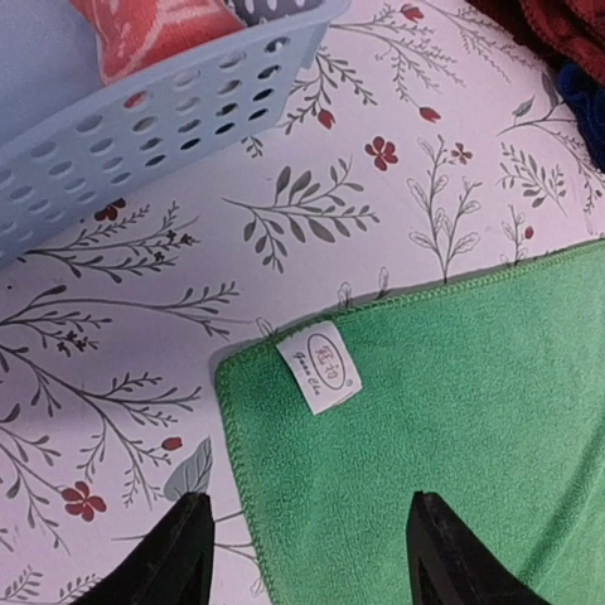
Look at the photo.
In relation to the basket at (214, 95), is the green towel at (542, 393) right or left in the image?
right
Horizontally in the frame, is the orange towel at (141, 32) to the right or left of the hand?
left
Quick one: is the green towel at (542, 393) farther from the lens than the orange towel at (141, 32), or closer?
farther
Should the green towel at (542, 393) go down or up in the frame in order to reach the basket at (214, 95)?
up
In image coordinates, must the orange towel at (141, 32) move up or down to reach the green towel at (542, 393)?
down
Against the basket at (214, 95), is the green towel at (542, 393) farther from or nearer to the camera? Reply farther or closer.
farther
